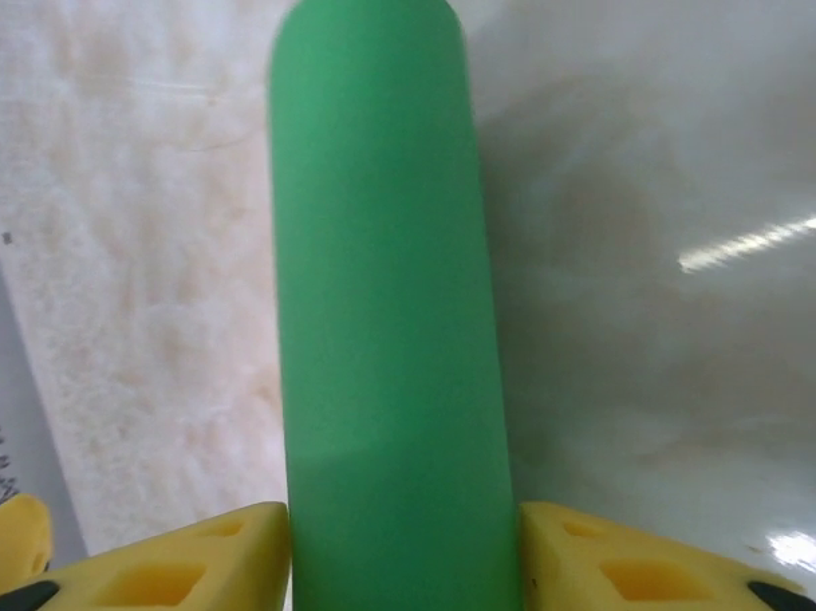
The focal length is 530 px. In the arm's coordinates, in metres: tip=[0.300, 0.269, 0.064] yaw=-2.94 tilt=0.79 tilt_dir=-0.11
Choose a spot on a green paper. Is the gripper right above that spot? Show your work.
Green paper: pixel (405, 512)
Where the gripper would land: (404, 526)
Gap right in the picture ≈ 0.008 m
Gap up in the picture ≈ 0.011 m
Picture right, in the arm's axes = (cos(yaw), sin(yaw)) = (cos(-2.94), sin(-2.94)) = (-0.980, -0.200)
Picture up, in the arm's axes = (-sin(yaw), cos(yaw)) = (0.200, -0.980)
Move = gap right × picture right + gap up × picture up = 0.008 × (-0.980, -0.200) + 0.011 × (0.200, -0.980) = (-0.006, -0.012) m
Target = tip + move = (0.300, 0.269) + (-0.006, -0.012) = (0.294, 0.257) m
Distance to move = √((-0.006)² + (-0.012)²) = 0.013 m
Lined up (within 0.02 m)? 0.013 < 0.02, so yes
